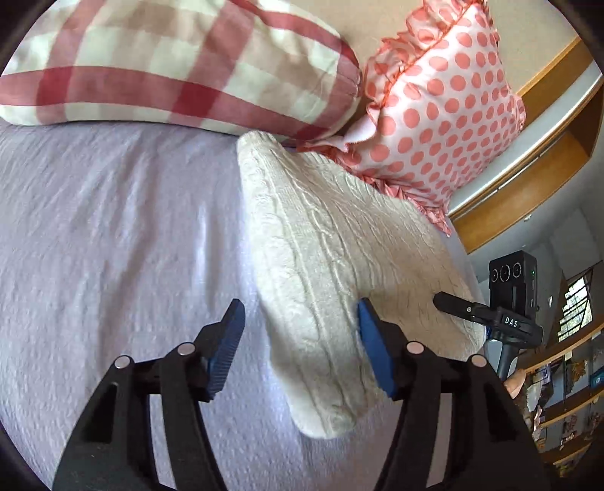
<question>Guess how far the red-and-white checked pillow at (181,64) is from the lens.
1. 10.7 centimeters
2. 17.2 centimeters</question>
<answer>1</answer>
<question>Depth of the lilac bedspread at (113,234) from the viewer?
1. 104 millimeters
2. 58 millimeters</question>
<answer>1</answer>
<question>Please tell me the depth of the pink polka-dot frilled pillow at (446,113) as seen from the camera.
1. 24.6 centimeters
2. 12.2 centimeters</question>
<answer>1</answer>
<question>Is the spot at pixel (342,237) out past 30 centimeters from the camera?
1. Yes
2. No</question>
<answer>2</answer>
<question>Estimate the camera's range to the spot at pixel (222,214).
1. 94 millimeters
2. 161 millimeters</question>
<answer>2</answer>
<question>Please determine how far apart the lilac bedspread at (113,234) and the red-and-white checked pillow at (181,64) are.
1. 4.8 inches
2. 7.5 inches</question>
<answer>1</answer>
